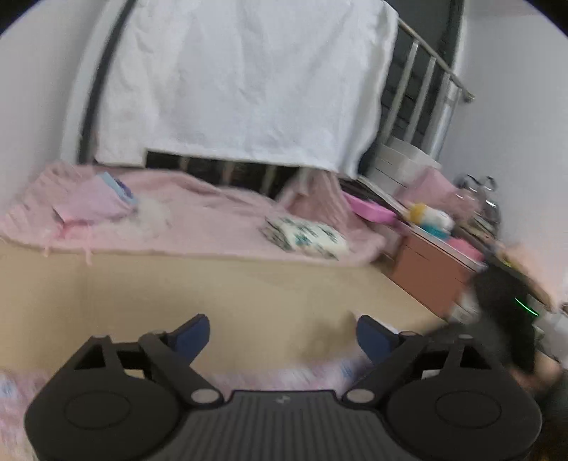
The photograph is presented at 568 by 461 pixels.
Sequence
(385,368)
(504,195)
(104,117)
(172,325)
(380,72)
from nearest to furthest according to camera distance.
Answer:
(385,368) < (172,325) < (104,117) < (380,72) < (504,195)

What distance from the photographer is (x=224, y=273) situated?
392 millimetres

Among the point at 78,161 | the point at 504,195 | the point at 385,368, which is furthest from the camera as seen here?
the point at 504,195

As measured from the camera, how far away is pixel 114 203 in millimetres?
384

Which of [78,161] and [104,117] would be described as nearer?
[104,117]

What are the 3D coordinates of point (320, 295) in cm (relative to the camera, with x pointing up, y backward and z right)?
(-6.6, -41.9, 6.0)

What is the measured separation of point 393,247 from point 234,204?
1.408 feet

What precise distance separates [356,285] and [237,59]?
1.943 ft

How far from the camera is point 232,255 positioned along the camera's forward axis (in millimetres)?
442

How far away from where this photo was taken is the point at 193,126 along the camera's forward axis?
1.787 ft

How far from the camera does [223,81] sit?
1.687ft

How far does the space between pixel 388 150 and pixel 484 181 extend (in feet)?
1.755

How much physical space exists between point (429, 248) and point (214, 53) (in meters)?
0.671

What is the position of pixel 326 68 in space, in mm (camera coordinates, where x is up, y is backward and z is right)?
(505, -571, 117)

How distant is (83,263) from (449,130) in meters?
1.456

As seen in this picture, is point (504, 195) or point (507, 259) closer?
point (507, 259)

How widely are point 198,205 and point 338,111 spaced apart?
45.3cm

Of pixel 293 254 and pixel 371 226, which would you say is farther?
pixel 371 226

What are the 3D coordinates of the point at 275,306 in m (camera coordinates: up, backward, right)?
(-0.071, -0.356, -0.011)

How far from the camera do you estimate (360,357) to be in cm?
30.6

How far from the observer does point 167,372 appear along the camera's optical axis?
0.064 meters

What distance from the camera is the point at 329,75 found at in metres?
0.581

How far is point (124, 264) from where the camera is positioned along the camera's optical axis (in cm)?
32.2
